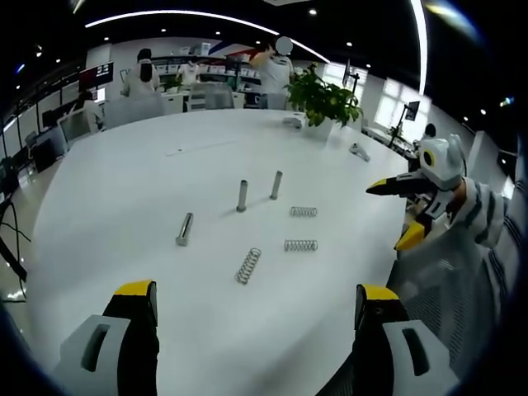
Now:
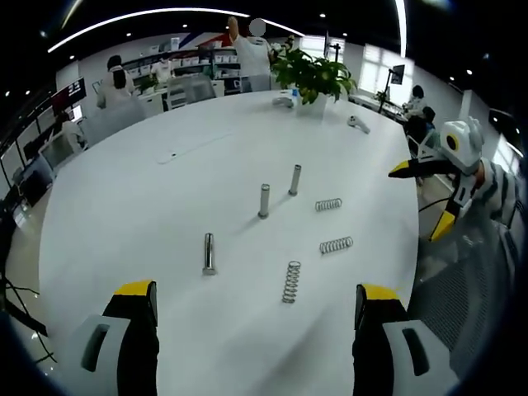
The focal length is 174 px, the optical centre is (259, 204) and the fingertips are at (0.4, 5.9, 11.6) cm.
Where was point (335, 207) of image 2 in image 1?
[310, 215]
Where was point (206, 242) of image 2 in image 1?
[186, 219]
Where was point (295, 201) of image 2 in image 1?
[273, 204]
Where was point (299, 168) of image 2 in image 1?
[280, 174]
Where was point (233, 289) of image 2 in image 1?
[196, 259]
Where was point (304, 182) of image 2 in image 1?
[287, 192]
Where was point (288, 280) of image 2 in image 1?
[245, 263]
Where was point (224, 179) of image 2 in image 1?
[217, 177]
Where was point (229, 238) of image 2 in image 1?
[206, 221]
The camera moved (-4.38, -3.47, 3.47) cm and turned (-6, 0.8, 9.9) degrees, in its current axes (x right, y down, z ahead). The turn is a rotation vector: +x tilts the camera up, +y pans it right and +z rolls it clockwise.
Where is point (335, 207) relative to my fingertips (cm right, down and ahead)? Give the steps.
In image 1: (310, 215)
Lens distortion: too large to triangulate
Estimated depth ≈ 29.0 cm
Right of the camera ≈ 13.6 cm
Down from the camera ≈ 0.5 cm
From the fingertips = (right, down, depth) − fingertips = (13.6, 0.5, 29.0) − (0.4, 5.9, 11.6) = (13.2, -5.4, 17.4) cm
Between the fingers? no
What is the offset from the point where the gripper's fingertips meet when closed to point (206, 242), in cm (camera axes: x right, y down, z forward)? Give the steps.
In image 1: (186, 219)
Lens distortion: small
Without the rotation = (186, 219) rotated by (6, -0.8, -9.9) degrees = (186, 213)
Shift in y = 213 − 242 = -29 px
Pixels from centre = 213 − 204 = 9 px
Depth = (focal length × move down − pixels from centre × move ahead) ÷ shift = (174 × (-3.47) − 9 × 3.47) ÷ (-29) = (-603.78 − 31.23) ÷ (-29) = -635.01 ÷ (-29) = 21.9 cm
Right of the camera ≈ -6.9 cm
Down from the camera ≈ 4.9 cm
From the fingertips = (right, down, depth) − fingertips = (-6.9, 4.9, 21.9) − (0.4, 5.9, 11.6) = (-7.3, -1.0, 10.3) cm
Between the fingers? no
